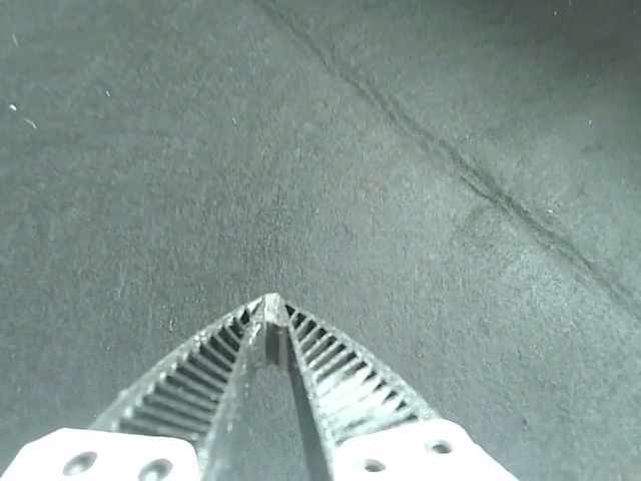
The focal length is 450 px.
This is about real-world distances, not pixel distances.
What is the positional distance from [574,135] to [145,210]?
0.745 feet

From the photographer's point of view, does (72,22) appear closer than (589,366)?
No

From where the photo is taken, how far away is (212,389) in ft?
0.299

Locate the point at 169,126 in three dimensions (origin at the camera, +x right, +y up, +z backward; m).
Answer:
(-0.079, 0.060, -0.238)

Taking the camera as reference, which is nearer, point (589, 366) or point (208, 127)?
point (589, 366)

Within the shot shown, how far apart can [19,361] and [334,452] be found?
0.569 feet

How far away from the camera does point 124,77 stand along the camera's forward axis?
0.816ft

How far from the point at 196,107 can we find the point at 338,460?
212 mm

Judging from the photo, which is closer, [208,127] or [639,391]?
[639,391]

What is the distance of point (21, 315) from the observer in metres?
0.198

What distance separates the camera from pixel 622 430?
0.191 metres

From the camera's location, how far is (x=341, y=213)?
0.728 feet

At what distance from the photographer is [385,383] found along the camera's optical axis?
93mm

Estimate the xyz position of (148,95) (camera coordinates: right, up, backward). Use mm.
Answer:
(-93, 78, -245)

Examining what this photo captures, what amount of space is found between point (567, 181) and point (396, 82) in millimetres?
105

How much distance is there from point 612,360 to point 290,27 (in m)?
0.240

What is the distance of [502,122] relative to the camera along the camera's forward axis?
0.808 ft

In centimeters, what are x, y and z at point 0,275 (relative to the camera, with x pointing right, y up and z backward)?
(-14.5, -1.5, -20.5)

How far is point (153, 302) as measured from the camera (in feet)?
0.664

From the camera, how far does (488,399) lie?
19.3 cm

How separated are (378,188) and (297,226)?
0.149 ft
